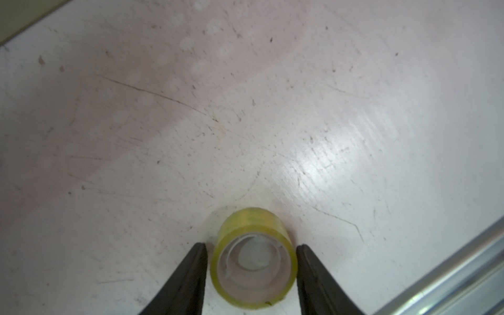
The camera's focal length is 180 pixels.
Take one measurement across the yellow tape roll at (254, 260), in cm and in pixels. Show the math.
Real size ~ 4.1 cm
Edges: (214, 248), (297, 269)
Size in the image = sqrt((297 - 214)**2 + (269 - 248)**2) = 86 px
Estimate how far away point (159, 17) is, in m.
0.083
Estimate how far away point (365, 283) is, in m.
0.107
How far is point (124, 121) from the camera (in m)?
0.089
